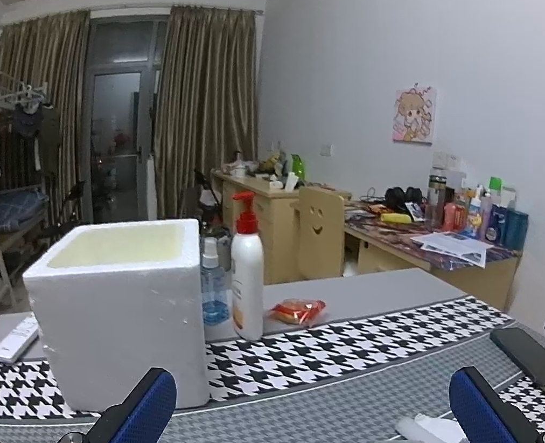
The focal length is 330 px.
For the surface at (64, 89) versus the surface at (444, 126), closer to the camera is the surface at (444, 126).
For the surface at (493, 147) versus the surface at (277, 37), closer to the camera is the surface at (493, 147).
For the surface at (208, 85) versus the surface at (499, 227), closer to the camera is the surface at (499, 227).
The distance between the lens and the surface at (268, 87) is 3.55 m.
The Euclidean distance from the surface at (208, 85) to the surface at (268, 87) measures 0.71 m.
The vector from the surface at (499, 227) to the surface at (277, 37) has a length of 3.17 m.
